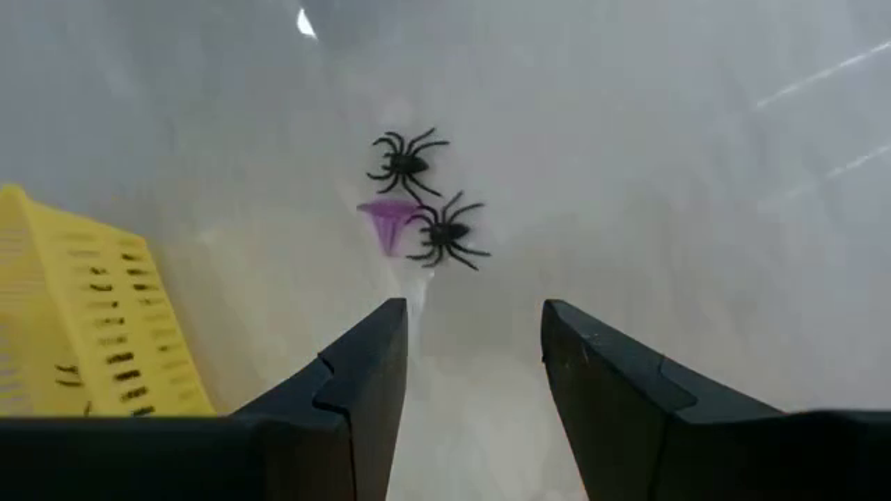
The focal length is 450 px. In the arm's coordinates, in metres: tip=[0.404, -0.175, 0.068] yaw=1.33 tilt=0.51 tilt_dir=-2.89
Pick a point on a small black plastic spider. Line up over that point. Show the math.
Small black plastic spider: pixel (443, 230)
Where the gripper would land: (514, 311)
Gap right in the picture ≈ -0.026 m
Gap up in the picture ≈ 0.032 m
Picture right, in the arm's axes = (cos(yaw), sin(yaw)) = (cos(1.33), sin(1.33)) = (0.238, 0.971)
Picture up, in the arm's axes = (-sin(yaw), cos(yaw)) = (-0.971, 0.238)
Move = gap right × picture right + gap up × picture up = -0.026 × (0.238, 0.971) + 0.032 × (-0.971, 0.238) = (-0.037, -0.018) m
Target = tip + move = (0.404, -0.175) + (-0.037, -0.018) = (0.367, -0.193) m
Distance to move = √((-0.037)² + (-0.018)²) = 0.041 m
Already lined up (within 0.02 m)? 0.041 ≥ 0.02, so no
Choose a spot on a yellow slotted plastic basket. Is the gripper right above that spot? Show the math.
Yellow slotted plastic basket: pixel (93, 350)
Where the gripper would land: (514, 311)
Gap right in the picture ≈ -0.140 m
Gap up in the picture ≈ -0.013 m
Picture right, in the arm's axes = (cos(yaw), sin(yaw)) = (cos(1.33), sin(1.33)) = (0.238, 0.971)
Picture up, in the arm's axes = (-sin(yaw), cos(yaw)) = (-0.971, 0.238)
Move = gap right × picture right + gap up × picture up = -0.140 × (0.238, 0.971) + (-0.013) × (-0.971, 0.238) = (-0.021, -0.139) m
Target = tip + move = (0.404, -0.175) + (-0.021, -0.139) = (0.383, -0.314) m
Distance to move = √((-0.021)² + (-0.139)²) = 0.141 m
Lined up (within 0.02 m)? 0.141 ≥ 0.02, so no
